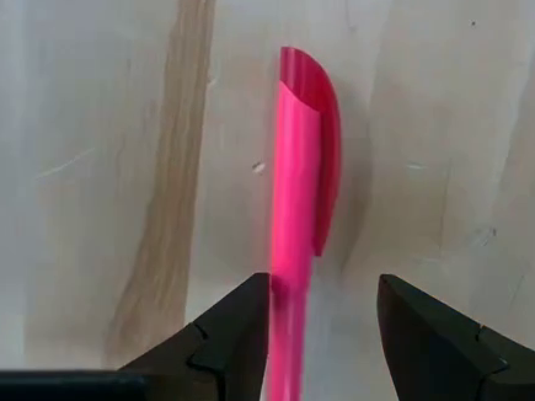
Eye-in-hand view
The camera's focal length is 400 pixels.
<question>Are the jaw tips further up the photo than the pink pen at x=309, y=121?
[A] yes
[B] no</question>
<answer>B</answer>
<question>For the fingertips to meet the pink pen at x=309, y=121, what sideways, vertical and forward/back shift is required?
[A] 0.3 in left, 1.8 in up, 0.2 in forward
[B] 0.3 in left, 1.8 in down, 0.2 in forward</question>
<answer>A</answer>
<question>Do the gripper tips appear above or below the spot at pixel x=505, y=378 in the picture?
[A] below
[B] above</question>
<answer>B</answer>
